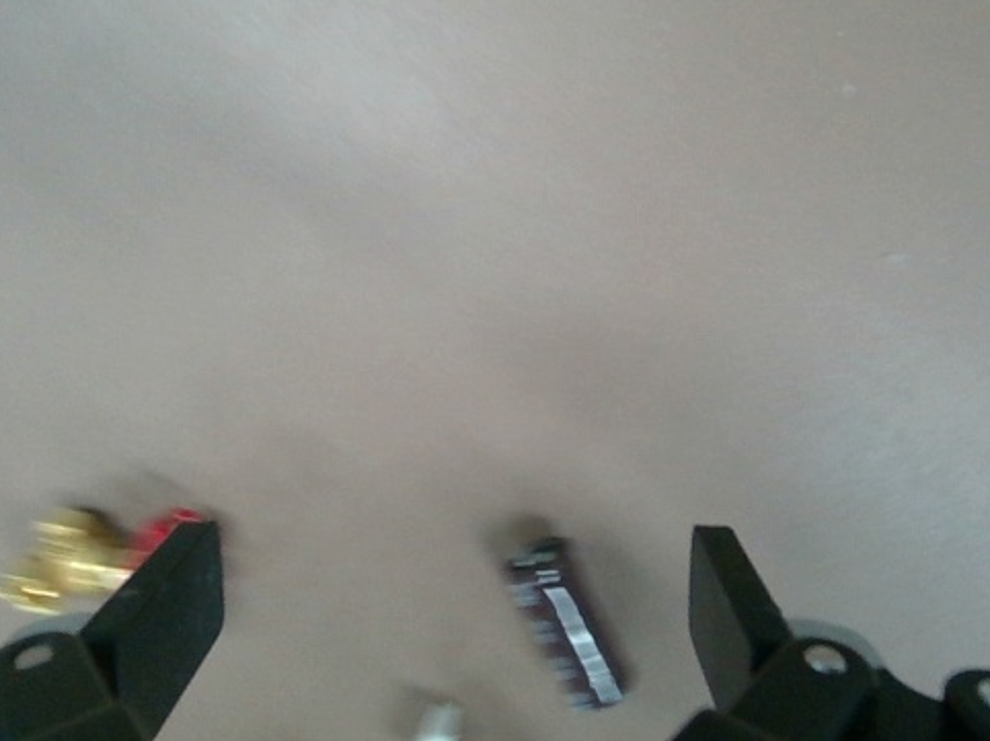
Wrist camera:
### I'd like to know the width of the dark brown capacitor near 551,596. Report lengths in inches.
1.0

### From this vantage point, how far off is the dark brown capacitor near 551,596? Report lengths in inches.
12.3

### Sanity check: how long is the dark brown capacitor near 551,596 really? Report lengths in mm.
68

